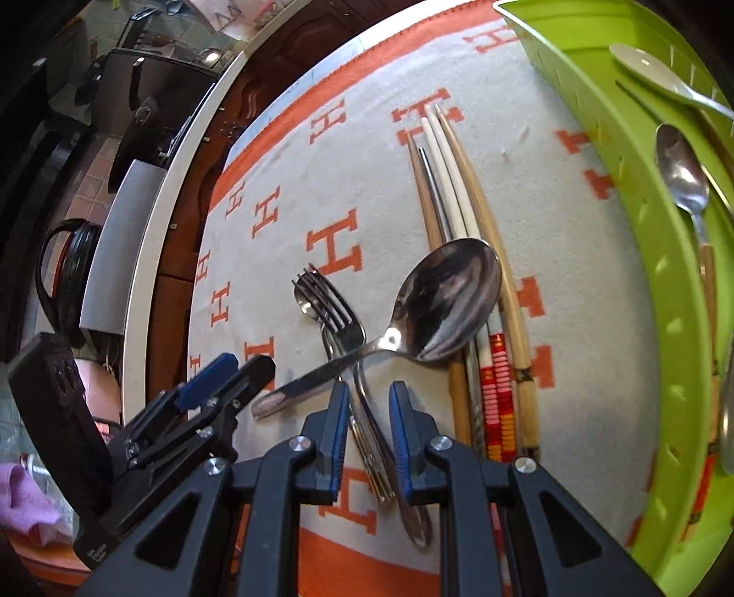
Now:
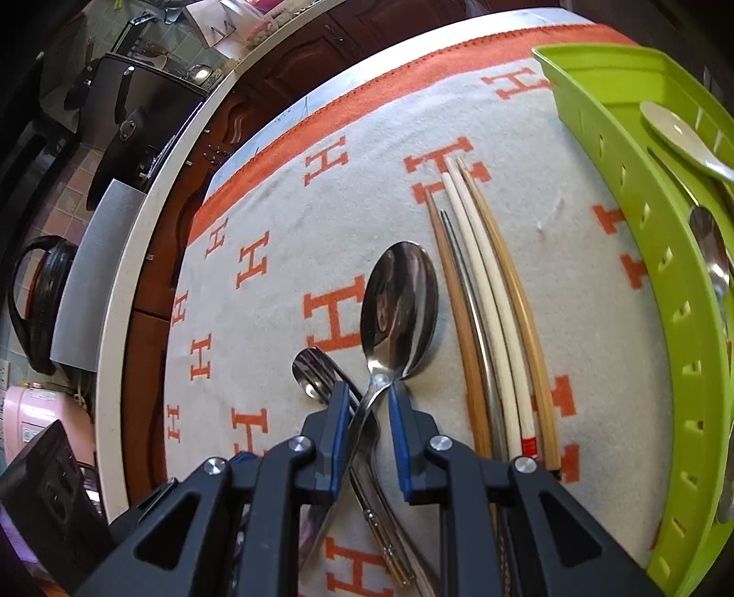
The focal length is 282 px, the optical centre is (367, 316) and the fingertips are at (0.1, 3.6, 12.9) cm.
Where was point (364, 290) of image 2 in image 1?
[355, 220]
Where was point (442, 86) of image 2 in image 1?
[428, 48]
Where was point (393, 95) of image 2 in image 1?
[386, 60]
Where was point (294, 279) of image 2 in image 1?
[300, 221]
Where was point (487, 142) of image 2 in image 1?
[463, 90]
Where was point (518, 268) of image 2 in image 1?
[483, 187]
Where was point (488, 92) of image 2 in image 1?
[467, 49]
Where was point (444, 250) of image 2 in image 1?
[421, 179]
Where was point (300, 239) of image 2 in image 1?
[305, 188]
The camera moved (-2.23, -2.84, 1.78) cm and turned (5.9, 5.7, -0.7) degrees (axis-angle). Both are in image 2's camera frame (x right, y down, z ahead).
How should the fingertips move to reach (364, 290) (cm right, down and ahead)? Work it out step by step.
Same point in image 1: (355, 220)
Lens distortion: too large to triangulate
Depth ≈ 15.6 cm
Right of the camera = (x − centre x) × depth / focal length = (364 − 367) × 15.6 / 282 = -0.2 cm
Down from the camera = (y − centre y) × depth / focal length = (290 − 316) × 15.6 / 282 = -1.4 cm
Offset = (right, down, depth) − fingertips = (-0.2, -1.4, 15.6) − (0.1, 3.6, 12.9) = (-0.3, -5.0, 2.7) cm
Between the fingers? no
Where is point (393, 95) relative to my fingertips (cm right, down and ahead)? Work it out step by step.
Same point in image 1: (386, 60)
Lens distortion: large, but it mostly cancels out here
Corrected for the turn = (386, 60) rotated by (-5.9, -5.7, 0.7) degrees = (360, 109)
Parallax in x = 360 − 393 = -33 px
Pixels from centre = 360 − 367 = -7 px
Depth = (focal length × move right − pixels from centre × move ahead) / parallax = (282 × (-2.23) − (-7) × 1.78) / (-33) = (-628.86 − (-12.46)) / (-33) = -616.4 / (-33) = 18.7 cm
Right of the camera ≈ 2.2 cm
Down from the camera ≈ -19.1 cm
Offset = (right, down, depth) − fingertips = (2.2, -19.1, 18.7) − (0.1, 3.6, 12.9) = (2.1, -22.7, 5.8) cm
Between the fingers? no
